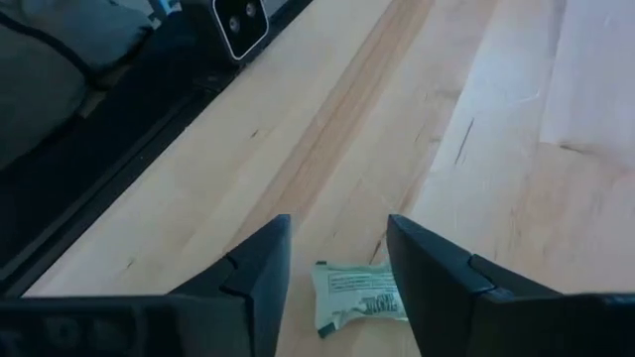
How far apart, point to point, are the spot at pixel (x=483, y=14) and the spot at pixel (x=428, y=43) (inches)?

around 2.3 inches

I want to know how far the spot at pixel (x=458, y=130) is from the camera. I need it in inches.

around 7.0 inches

Give me the depth of the spot at pixel (x=428, y=43). I need it in inches.

around 9.0 inches

What depth does the camera see the spot at pixel (x=483, y=14) at (inches)?

around 9.6 inches

For the spot at pixel (x=112, y=95) and the spot at pixel (x=476, y=140), which is farther from the camera?

the spot at pixel (x=112, y=95)

Between the spot at pixel (x=458, y=130) and the spot at pixel (x=476, y=140), what's the distance (inches)?

around 0.4 inches

What is the distance between the camera and the spot at pixel (x=324, y=113) (inches)?

around 7.7 inches

what is distance between the spot at pixel (x=324, y=113) and the spot at pixel (x=459, y=288)
I need it in inches.

around 5.8 inches

